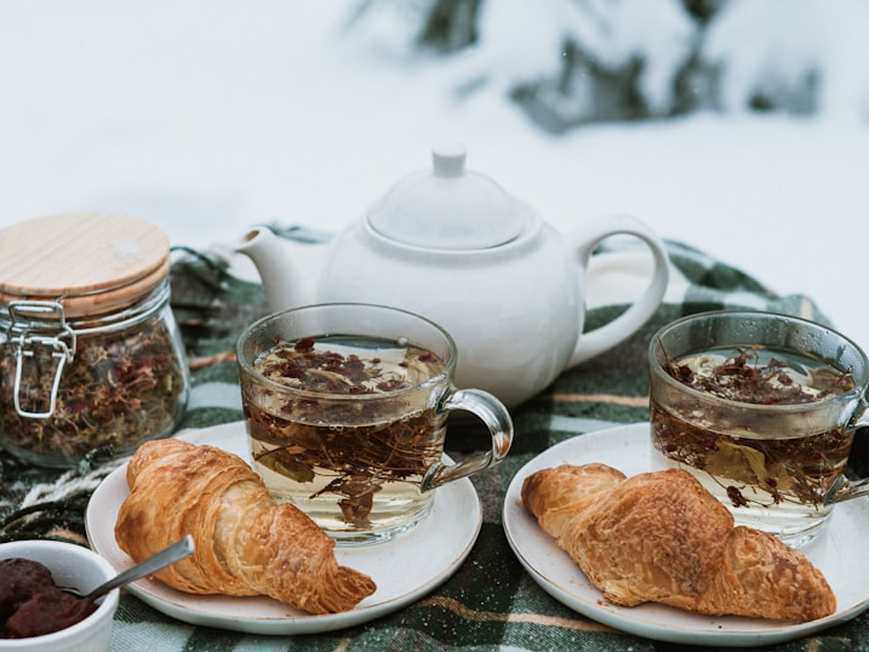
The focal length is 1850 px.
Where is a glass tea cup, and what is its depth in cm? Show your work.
Location: (359, 415)
Edge pixels: (243, 335), (458, 478)
Size in the image = sqrt((458 - 243)**2 + (478 - 335)**2) = 258 px
True size ~ 12.2 cm
Distance = focal length * true size / size in the image = 1850 * 12.2 / 258 = 87.5 cm
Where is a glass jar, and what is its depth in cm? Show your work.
Location: (76, 338)
Edge pixels: (67, 215), (86, 457)
Size in the image = sqrt((86 - 67)**2 + (457 - 215)**2) = 243 px
True size ~ 12.5 cm
Distance = focal length * true size / size in the image = 1850 * 12.5 / 243 = 95.2 cm
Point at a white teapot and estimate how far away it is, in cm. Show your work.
Location: (468, 275)
Edge pixels: (246, 235), (653, 308)
Size in the image = sqrt((653 - 246)**2 + (308 - 235)**2) = 413 px
True size ~ 21.7 cm
Distance = focal length * true size / size in the image = 1850 * 21.7 / 413 = 97.2 cm
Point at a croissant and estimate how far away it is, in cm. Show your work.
Location: (672, 545)
Edge pixels: (521, 487), (834, 606)
Size in the image = sqrt((834 - 521)**2 + (606 - 487)**2) = 335 px
True size ~ 15.0 cm
Distance = focal length * true size / size in the image = 1850 * 15.0 / 335 = 82.8 cm
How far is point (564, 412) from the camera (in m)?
1.046
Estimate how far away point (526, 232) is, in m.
0.984
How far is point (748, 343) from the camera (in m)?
0.923
